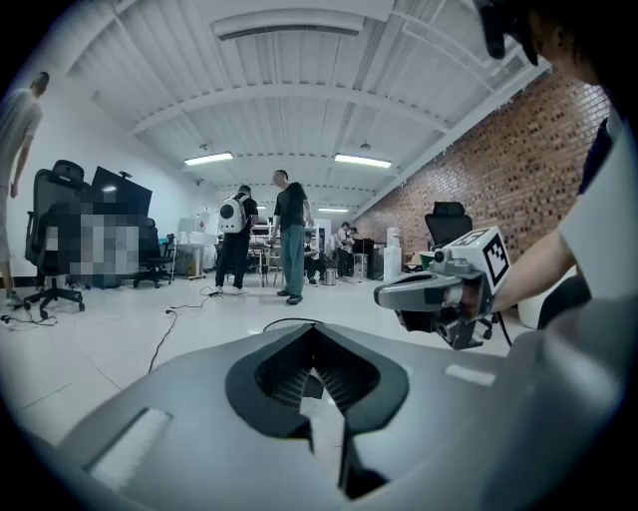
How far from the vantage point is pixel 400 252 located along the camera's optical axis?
10.350 ft

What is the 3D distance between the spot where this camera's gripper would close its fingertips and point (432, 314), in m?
0.177

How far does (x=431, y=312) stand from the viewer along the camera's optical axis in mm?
177

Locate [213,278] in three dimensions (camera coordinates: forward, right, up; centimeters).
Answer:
(308.8, -233.6, -57.4)

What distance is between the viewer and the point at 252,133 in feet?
7.965

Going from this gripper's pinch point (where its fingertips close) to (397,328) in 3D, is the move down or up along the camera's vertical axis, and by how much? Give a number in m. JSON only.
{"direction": "down", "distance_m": 0.526}

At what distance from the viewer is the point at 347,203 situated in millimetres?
5291

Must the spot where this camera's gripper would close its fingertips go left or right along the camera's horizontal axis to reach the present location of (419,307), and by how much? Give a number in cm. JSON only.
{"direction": "right", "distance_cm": 11.2}

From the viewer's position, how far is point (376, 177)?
3.839 metres

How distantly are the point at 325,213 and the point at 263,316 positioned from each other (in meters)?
4.820

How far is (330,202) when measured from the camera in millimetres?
5292

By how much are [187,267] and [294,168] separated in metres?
3.639

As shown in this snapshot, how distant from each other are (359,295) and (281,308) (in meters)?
1.207

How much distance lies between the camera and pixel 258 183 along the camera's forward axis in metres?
4.427

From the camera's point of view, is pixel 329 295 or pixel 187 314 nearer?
pixel 187 314

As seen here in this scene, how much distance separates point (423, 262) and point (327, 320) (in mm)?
1683

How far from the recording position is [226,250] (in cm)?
197.2

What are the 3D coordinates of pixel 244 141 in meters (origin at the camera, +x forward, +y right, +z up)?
(2.622, -1.507, 2.431)

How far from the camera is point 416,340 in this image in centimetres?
80.1

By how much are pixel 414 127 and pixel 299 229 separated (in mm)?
2869

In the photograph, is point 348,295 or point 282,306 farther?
point 348,295

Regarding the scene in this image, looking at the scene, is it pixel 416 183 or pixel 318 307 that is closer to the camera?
pixel 318 307

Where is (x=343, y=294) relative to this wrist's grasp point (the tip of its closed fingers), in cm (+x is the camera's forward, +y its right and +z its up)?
(212.1, 42.6, -56.9)

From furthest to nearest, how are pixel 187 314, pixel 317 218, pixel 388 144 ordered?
pixel 317 218, pixel 388 144, pixel 187 314

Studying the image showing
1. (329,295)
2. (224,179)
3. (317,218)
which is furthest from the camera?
(317,218)

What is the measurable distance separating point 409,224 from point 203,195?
5877 mm

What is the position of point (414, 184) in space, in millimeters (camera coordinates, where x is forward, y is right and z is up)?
(2860, 2235, 1580)
